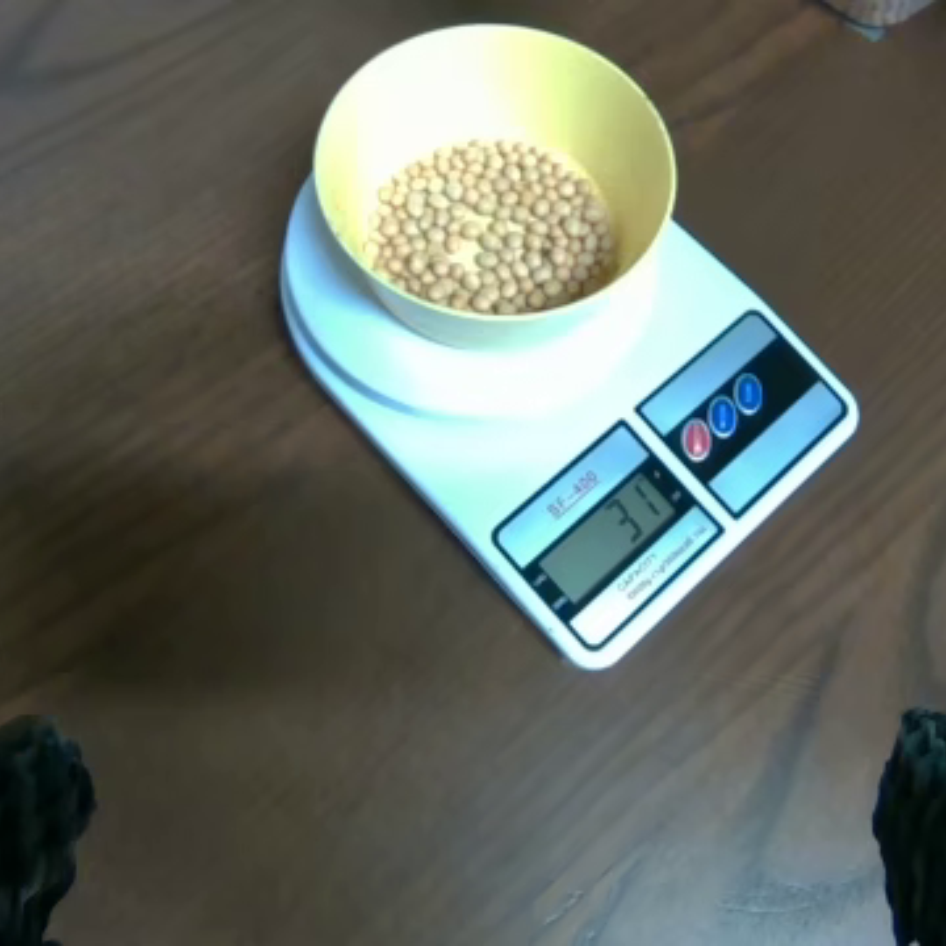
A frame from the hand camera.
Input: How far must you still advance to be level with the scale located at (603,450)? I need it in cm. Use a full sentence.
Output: Moving straight along its axis, the tool tip reaches the level of the scale located at (603,450) after 21.2 centimetres.
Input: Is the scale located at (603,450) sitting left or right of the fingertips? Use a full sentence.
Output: To line up with the scale located at (603,450), the gripper must shift right.
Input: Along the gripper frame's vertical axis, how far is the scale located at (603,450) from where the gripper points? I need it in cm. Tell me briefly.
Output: It's 5.7 centimetres down in the gripper's frame.
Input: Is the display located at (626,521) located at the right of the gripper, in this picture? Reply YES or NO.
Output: YES
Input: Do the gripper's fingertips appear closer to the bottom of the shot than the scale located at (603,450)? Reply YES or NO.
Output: YES.
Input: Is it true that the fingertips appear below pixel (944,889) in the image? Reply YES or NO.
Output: NO.
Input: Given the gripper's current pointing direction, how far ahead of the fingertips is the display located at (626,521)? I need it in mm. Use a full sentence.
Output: Looking down the gripper's axis, the fingertips are behind the display located at (626,521) by 196 millimetres.
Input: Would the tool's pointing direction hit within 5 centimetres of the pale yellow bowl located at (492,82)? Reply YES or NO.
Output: NO
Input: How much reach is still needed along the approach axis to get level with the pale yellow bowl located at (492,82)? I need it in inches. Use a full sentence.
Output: The forward offset of the pale yellow bowl located at (492,82) from the gripper's fingertips along the gripper's axis is 10.8 inches.
